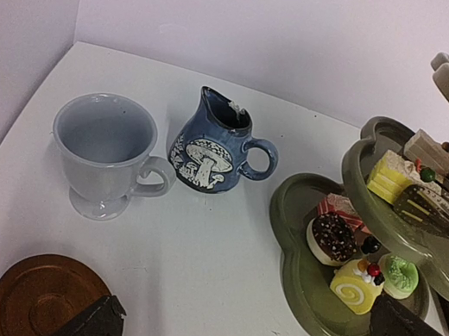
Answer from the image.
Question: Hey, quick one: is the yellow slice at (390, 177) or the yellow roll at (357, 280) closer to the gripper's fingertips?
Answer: The yellow slice

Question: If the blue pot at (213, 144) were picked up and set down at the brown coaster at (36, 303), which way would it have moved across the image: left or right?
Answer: Left

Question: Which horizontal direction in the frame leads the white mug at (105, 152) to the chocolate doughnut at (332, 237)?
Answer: Right

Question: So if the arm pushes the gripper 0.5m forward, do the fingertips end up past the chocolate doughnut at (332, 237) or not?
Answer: Yes

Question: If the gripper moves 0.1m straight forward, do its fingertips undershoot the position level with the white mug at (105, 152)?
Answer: Yes

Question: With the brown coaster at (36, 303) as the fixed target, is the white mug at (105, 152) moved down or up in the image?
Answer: Down

